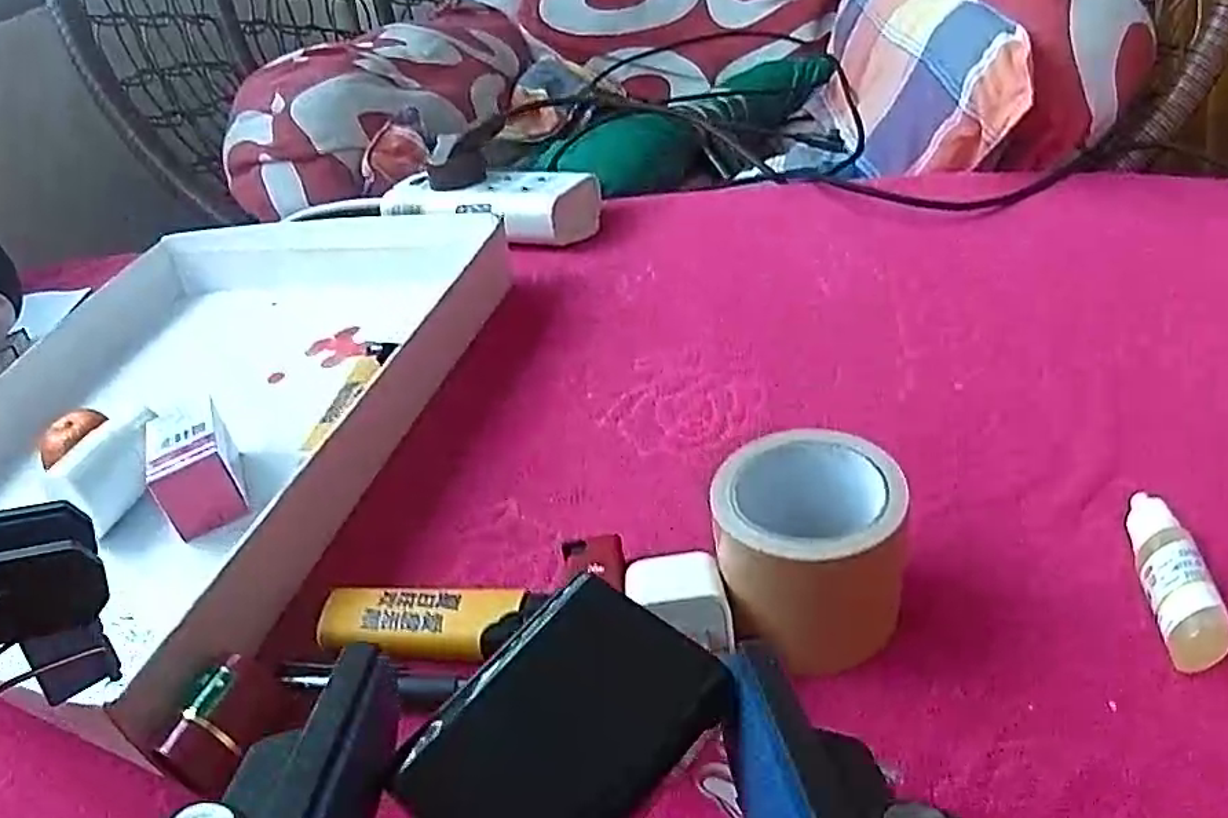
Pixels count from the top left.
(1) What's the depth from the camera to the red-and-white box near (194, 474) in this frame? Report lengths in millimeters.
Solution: 307
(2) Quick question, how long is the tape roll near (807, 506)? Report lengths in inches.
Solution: 3
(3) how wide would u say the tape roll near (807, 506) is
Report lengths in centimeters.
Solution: 5
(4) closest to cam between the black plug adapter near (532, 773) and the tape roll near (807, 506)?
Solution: black plug adapter
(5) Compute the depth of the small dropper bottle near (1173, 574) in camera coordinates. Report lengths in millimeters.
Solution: 187
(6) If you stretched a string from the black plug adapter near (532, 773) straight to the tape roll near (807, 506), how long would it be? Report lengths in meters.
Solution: 0.14
